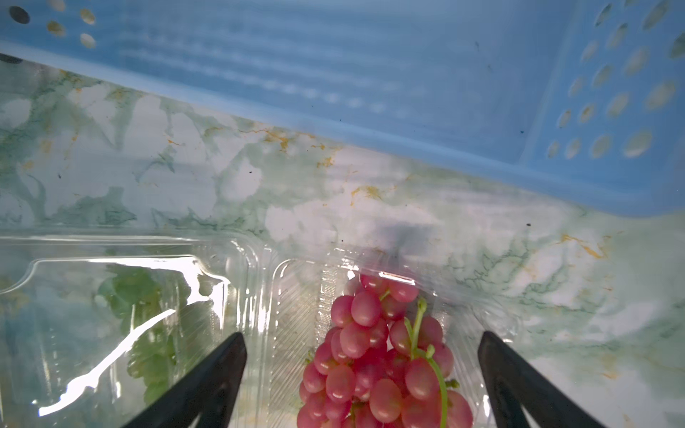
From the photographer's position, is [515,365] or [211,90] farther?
[211,90]

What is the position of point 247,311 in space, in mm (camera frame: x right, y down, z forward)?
(-94, 83, 207)

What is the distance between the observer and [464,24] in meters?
0.145

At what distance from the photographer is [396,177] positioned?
0.166 meters

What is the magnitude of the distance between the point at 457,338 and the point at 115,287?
0.265 m

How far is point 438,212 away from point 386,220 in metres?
0.035

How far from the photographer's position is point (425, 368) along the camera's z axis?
12.7cm

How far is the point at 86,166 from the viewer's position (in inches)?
8.62

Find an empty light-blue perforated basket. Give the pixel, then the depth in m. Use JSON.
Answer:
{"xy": [408, 74], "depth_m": 0.155}

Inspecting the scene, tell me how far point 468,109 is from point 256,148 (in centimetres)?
15.1

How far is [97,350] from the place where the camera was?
250 mm

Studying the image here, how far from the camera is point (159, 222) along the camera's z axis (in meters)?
0.211

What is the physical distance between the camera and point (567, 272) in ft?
0.507

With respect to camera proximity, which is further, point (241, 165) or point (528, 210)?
point (241, 165)

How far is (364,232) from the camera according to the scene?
17.6 centimetres

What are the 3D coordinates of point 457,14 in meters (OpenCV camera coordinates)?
(0.062, -0.111, 0.145)

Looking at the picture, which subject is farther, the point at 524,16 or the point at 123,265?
the point at 123,265

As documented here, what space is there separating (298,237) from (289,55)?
123 mm
